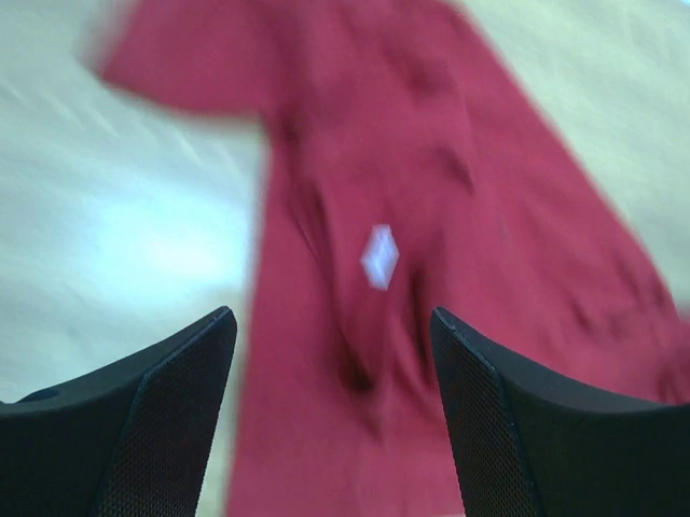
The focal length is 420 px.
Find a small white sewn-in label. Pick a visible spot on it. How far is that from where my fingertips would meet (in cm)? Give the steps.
Where the fingertips would meet: at (329, 317), depth ≈ 14.9 cm
Small white sewn-in label: at (380, 259), depth ≈ 28.7 cm
Ahead = object depth - fingertip depth = 28.7 - 14.9 = 13.8 cm
Right of the fingertips ≈ 2.8 cm
Down from the fingertips ≈ -2.2 cm
Total distance = √(ahead² + right² + down²) = √(13.8² + 2.8² + (-2.2)²) = 14.3 cm
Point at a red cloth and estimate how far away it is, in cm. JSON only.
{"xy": [401, 126], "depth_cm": 30.2}
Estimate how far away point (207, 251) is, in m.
0.259
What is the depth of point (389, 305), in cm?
28.5
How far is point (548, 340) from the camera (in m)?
0.329
